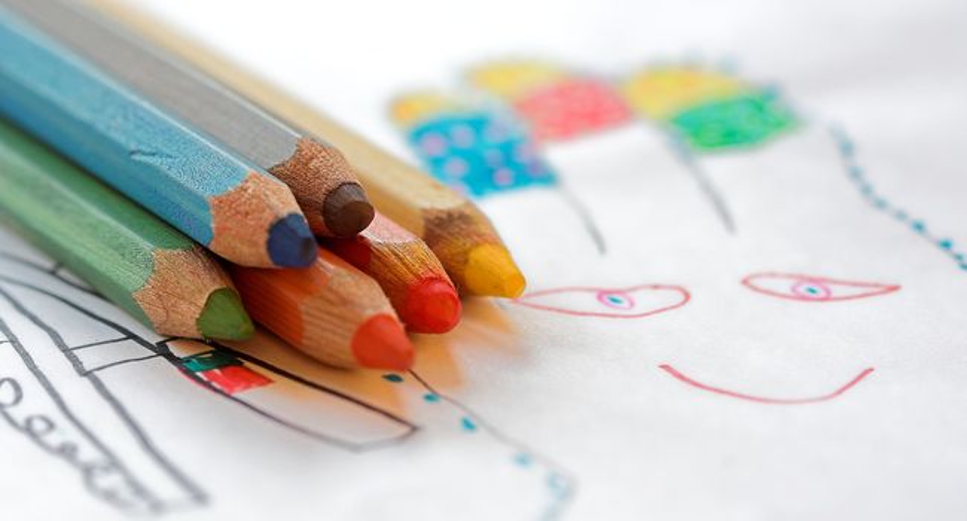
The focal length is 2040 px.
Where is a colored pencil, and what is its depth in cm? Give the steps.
Position in the image: (328, 313)
Endpoints: (229, 268), (412, 350)
Apparent size = √((412 − 229)² + (350 − 268)²) = 201 px
Actual size ≈ 2.0 cm
Distance from the camera = focal length × actual size ÷ apparent size = 2040 × 2.0 ÷ 201 = 20.3 cm
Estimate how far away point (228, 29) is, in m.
0.296
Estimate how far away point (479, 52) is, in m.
0.291
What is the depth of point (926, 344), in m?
0.218
